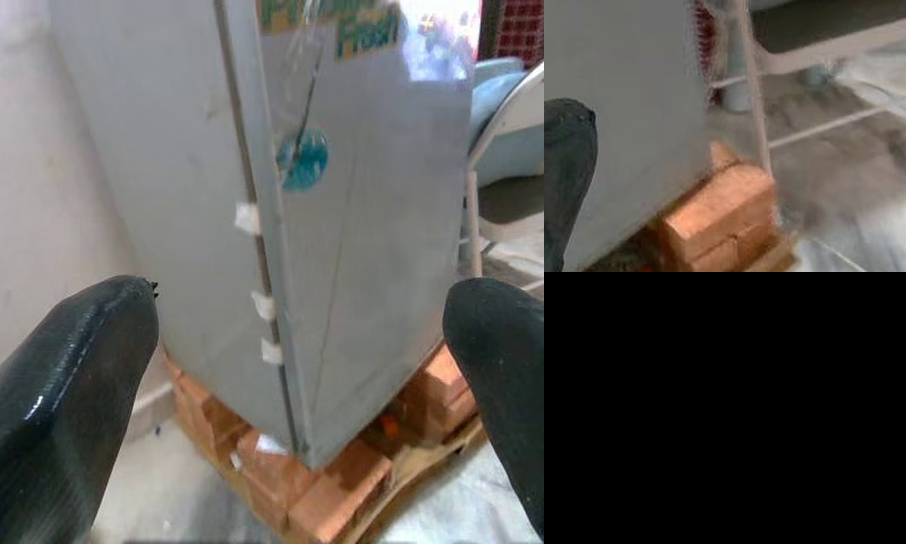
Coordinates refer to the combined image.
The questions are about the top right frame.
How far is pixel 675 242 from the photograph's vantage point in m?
0.922

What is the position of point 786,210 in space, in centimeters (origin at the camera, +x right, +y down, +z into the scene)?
(13.2, 15.9, 117.8)

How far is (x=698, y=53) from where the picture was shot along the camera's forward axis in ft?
2.788

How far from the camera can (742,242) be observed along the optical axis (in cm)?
98.8

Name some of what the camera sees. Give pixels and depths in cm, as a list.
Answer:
- stacked bricks (719, 211): 93.0 cm

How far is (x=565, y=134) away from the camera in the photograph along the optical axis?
84 mm

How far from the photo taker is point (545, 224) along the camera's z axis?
0.249 feet

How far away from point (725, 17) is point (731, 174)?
11.39 inches

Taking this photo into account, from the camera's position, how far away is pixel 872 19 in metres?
1.022

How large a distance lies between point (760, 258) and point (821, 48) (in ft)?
1.341

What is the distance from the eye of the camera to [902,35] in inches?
41.13

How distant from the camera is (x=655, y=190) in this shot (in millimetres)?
890

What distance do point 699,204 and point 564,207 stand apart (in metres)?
0.864

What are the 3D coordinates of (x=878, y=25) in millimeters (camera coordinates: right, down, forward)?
(292, -209, 1007)
